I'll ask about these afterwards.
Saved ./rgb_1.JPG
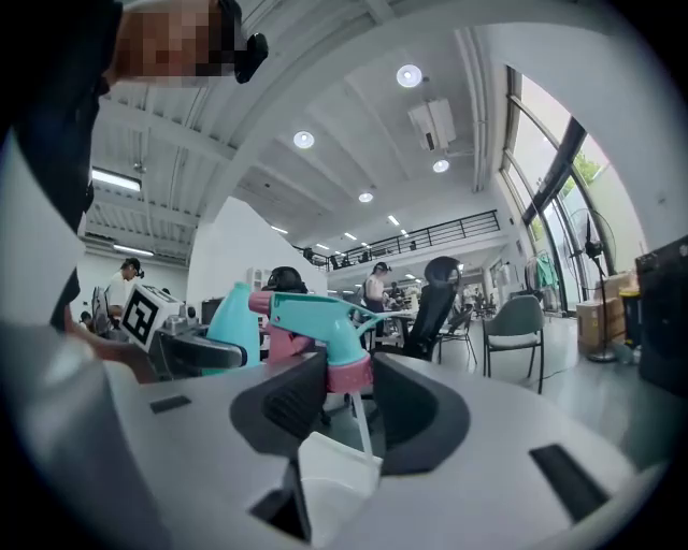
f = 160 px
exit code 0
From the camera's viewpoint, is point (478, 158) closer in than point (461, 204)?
Yes
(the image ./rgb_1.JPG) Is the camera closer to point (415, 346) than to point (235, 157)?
Yes
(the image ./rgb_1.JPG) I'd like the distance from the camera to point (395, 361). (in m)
About 0.09 m
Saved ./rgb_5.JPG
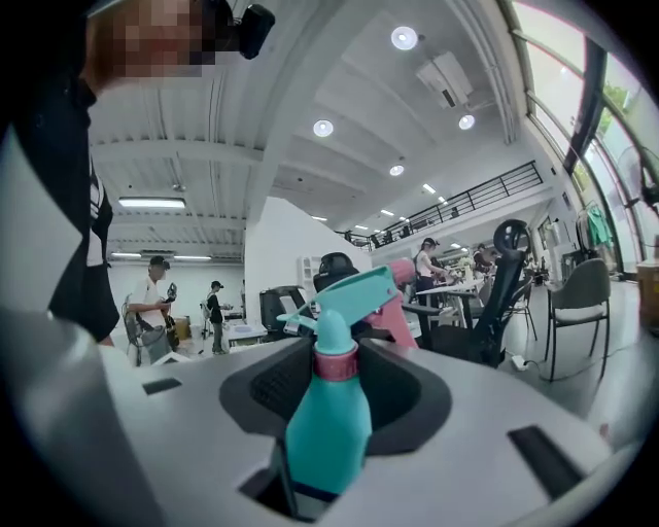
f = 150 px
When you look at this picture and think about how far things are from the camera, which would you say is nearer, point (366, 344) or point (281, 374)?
Point (281, 374)
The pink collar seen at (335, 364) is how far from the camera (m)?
About 0.08 m
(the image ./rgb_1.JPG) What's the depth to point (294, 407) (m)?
About 0.07 m
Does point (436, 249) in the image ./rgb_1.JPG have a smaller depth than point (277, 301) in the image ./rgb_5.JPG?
No
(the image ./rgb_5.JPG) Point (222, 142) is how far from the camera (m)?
About 1.28 m
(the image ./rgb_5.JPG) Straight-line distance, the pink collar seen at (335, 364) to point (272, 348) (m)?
About 0.04 m
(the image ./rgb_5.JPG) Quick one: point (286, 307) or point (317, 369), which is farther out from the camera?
Point (286, 307)
